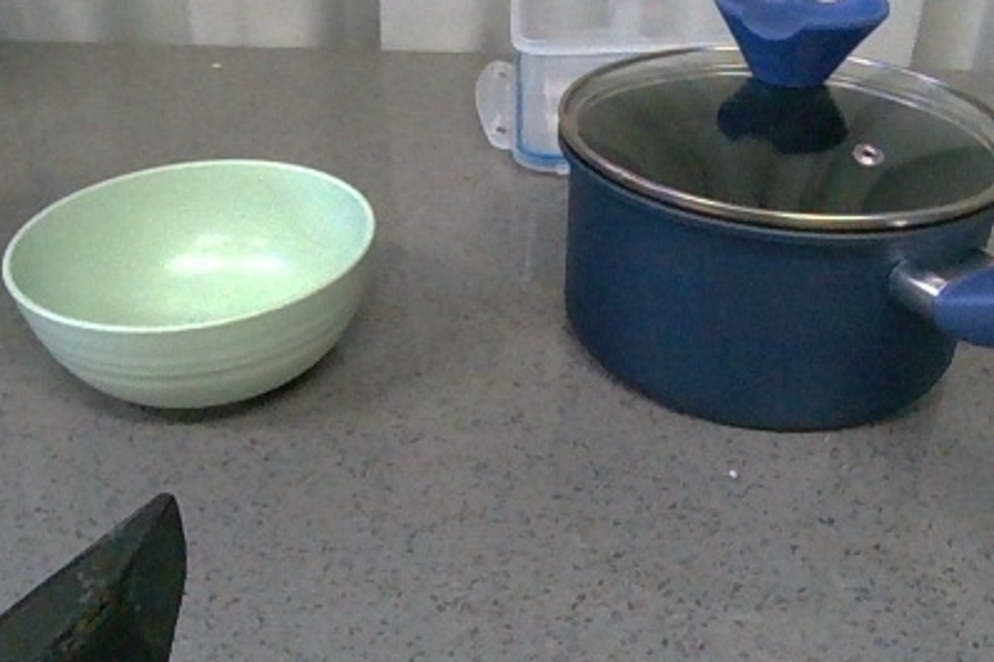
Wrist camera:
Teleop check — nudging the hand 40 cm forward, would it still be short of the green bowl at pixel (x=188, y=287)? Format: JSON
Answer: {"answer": false}
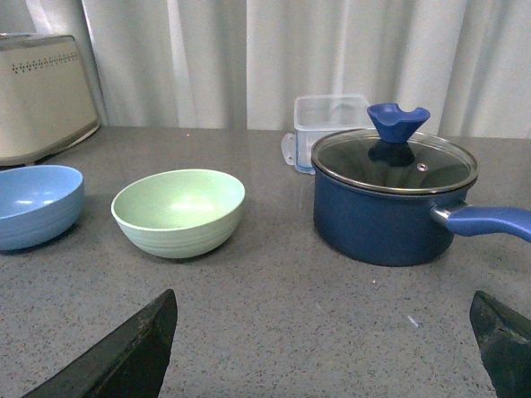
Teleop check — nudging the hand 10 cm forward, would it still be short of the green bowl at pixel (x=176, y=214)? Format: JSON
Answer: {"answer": true}
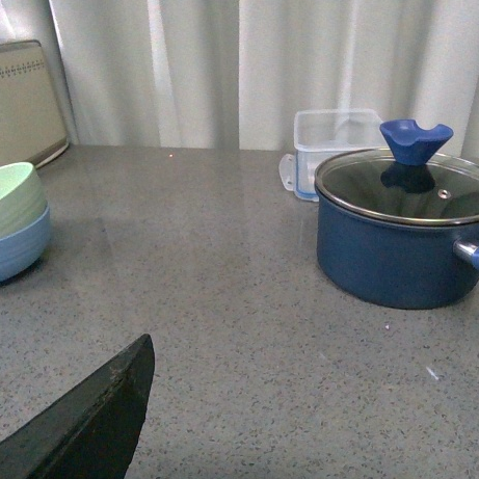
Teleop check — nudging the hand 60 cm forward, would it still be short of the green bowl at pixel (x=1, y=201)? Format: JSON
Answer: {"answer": false}
